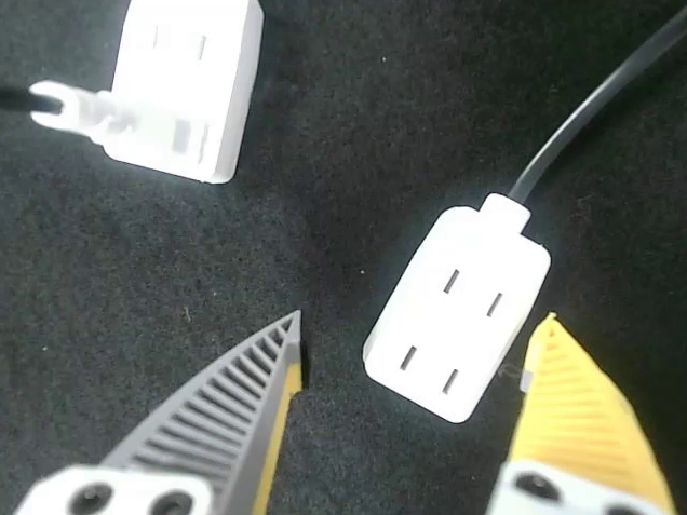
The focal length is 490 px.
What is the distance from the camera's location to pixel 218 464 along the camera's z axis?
82mm

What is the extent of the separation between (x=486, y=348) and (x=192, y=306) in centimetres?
8.3

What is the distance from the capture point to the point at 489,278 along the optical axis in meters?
0.118

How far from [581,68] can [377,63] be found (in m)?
0.055

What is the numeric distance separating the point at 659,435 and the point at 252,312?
12.1 centimetres

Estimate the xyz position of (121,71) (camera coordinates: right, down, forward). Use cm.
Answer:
(-5.5, -4.6, 12.0)

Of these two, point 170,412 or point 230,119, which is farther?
point 230,119

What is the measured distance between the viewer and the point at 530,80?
0.443ft

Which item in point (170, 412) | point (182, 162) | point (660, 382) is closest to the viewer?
point (170, 412)

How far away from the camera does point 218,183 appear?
0.137 meters

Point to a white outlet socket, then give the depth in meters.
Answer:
[456, 316], 0.119 meters

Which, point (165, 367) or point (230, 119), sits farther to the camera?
point (165, 367)

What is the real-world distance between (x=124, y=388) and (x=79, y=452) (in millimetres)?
26

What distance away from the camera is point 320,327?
14.4 cm

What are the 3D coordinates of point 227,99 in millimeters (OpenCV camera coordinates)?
(-29, -39, 121)

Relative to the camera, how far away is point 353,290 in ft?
0.466

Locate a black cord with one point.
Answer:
[603, 100]

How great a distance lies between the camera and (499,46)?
135mm

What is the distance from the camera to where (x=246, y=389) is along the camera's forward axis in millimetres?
101
